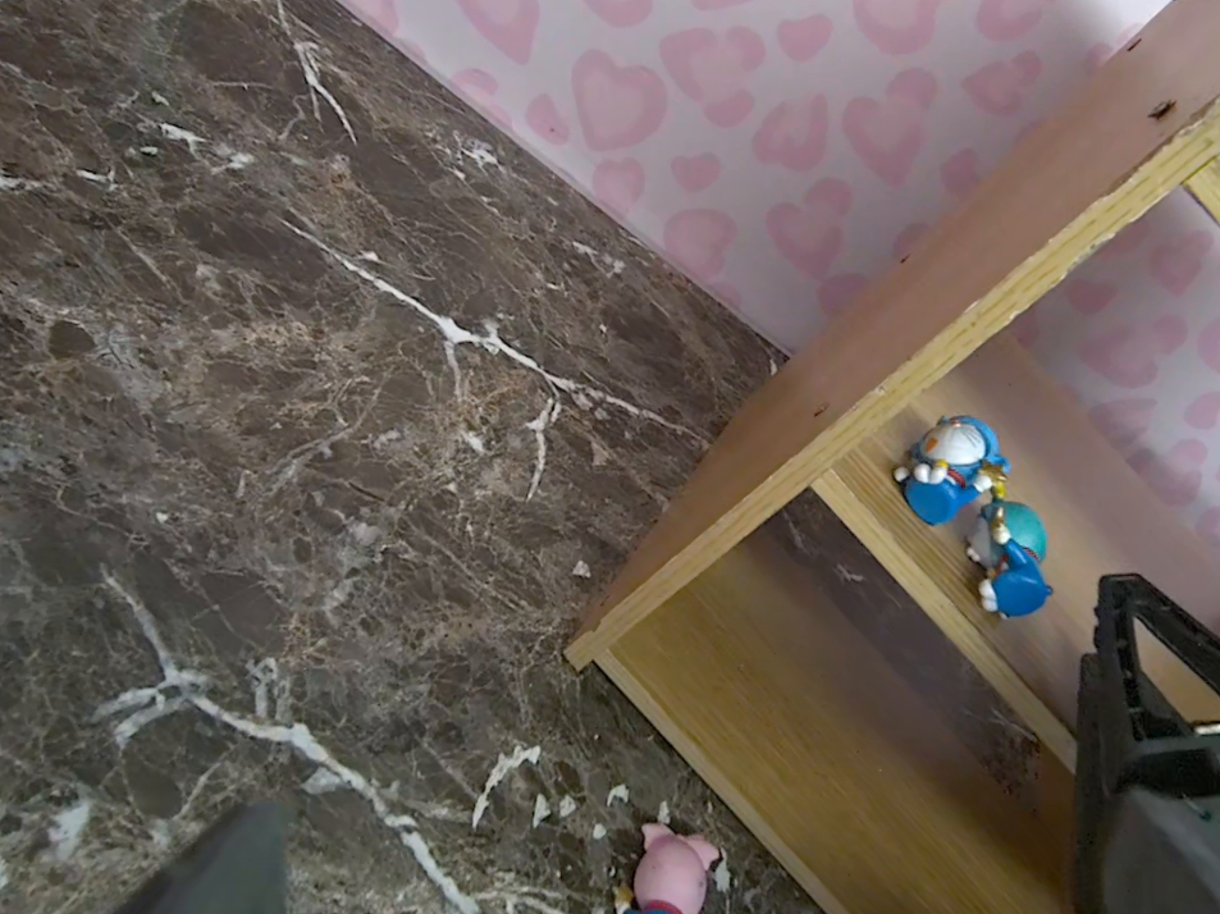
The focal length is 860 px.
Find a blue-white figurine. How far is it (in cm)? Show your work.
Position in the image: (951, 470)
Endpoints: (905, 499), (994, 435)
Apparent size = sqrt((994 - 905)**2 + (499 - 435)**2) = 110 px
Real size ~ 4.4 cm
Depth = focal length * real size / apparent size = 860 * 4.4 / 110 = 34.4 cm
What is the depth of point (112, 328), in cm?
35.8
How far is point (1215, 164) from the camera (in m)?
0.232
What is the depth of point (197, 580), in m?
0.323
